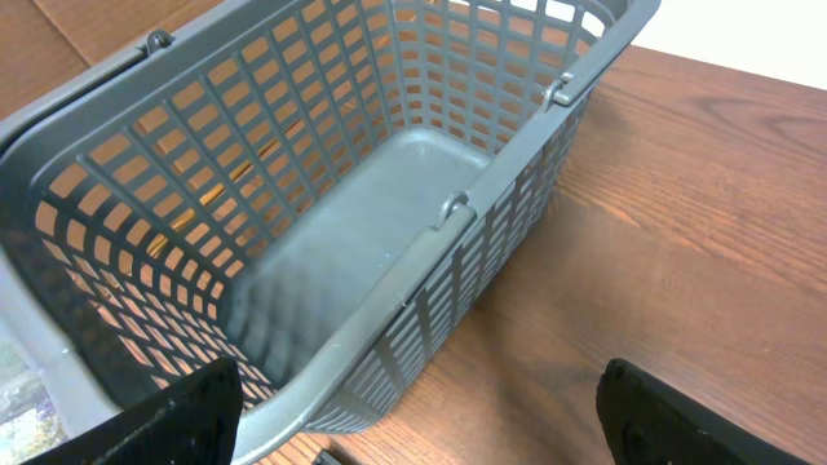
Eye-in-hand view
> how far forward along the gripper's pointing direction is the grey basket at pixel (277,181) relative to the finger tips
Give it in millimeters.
363 millimeters
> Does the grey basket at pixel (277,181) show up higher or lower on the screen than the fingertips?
Higher
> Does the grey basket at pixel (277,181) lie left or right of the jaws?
Left
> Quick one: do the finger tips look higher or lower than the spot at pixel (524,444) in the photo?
Higher
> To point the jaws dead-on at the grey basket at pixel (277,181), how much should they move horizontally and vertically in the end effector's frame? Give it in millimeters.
152 millimeters to the left; 79 millimeters down
